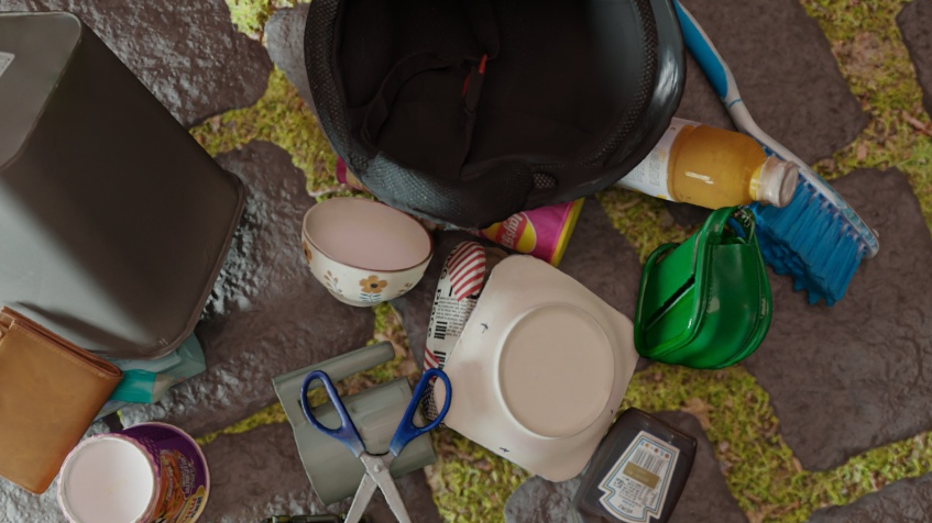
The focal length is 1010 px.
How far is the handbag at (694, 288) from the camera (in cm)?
83.4
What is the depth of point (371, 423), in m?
0.80
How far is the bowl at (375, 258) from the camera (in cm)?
87.5
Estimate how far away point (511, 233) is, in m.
0.85
